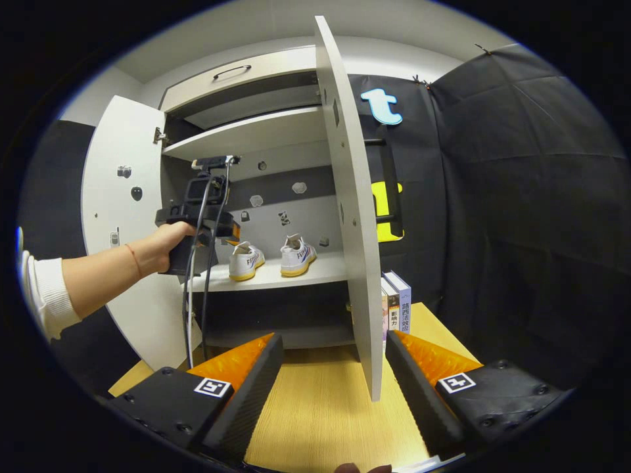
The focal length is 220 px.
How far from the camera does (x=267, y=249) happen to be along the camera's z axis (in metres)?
0.75

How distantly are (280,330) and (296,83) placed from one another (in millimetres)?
805

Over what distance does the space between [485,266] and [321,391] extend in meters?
0.82

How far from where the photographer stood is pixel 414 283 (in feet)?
3.26

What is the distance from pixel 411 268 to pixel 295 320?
0.68 metres

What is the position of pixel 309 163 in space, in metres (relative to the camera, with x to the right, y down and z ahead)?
(-0.022, -0.287, 0.687)

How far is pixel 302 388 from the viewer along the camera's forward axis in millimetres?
410

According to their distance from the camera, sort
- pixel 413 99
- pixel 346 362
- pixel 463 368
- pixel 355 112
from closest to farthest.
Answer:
pixel 463 368, pixel 355 112, pixel 346 362, pixel 413 99

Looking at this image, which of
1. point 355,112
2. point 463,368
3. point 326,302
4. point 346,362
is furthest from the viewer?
point 326,302

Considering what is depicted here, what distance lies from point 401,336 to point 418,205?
3.109ft

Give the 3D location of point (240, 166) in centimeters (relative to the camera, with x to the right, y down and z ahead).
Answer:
(-27.5, -28.9, 69.6)

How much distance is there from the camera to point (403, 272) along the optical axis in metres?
0.98

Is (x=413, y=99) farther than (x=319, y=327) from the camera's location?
Yes

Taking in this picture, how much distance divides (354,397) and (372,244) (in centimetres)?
46.1

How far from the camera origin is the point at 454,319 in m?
0.87

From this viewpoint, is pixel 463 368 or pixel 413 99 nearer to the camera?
pixel 463 368

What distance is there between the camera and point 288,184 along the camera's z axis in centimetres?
70.5

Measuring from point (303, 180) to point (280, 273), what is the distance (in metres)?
0.38

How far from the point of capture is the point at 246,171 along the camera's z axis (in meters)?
0.70

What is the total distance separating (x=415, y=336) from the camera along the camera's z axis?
61.1 centimetres

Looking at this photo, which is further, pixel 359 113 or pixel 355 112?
pixel 359 113

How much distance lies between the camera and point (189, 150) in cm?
49.1

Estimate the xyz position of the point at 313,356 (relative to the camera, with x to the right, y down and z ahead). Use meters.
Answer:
(-0.012, 0.416, 0.548)
